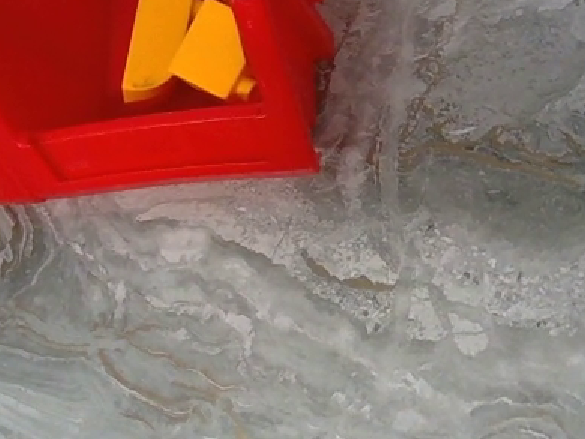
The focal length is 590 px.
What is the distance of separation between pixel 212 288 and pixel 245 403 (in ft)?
0.161

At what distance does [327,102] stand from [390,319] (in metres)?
0.091

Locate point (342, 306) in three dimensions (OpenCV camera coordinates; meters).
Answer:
(0.020, 0.034, 0.225)

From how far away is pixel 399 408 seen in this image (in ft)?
0.689

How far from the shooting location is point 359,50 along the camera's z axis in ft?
0.782

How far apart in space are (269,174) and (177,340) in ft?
0.282

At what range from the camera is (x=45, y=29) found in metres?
0.247

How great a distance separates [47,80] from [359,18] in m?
0.127

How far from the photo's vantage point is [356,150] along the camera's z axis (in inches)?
9.14

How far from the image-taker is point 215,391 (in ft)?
0.789

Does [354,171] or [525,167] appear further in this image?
[354,171]

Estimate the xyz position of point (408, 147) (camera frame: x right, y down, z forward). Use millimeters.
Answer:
(45, -28, 224)

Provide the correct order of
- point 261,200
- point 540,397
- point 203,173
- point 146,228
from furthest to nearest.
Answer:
point 146,228 → point 261,200 → point 203,173 → point 540,397

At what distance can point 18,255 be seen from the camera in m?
0.292

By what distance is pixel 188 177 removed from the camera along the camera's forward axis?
0.223m

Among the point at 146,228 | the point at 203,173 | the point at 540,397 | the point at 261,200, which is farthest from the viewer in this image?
the point at 146,228

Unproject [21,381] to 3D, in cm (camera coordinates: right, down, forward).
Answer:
(-12.4, 7.5, 28.0)

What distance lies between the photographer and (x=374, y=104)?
0.762ft

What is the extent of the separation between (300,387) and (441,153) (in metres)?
0.105

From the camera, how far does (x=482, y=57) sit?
0.218 meters

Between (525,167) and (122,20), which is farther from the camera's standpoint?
(122,20)

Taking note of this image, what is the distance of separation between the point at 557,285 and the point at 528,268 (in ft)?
0.037

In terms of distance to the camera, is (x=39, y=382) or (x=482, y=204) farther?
(x=39, y=382)
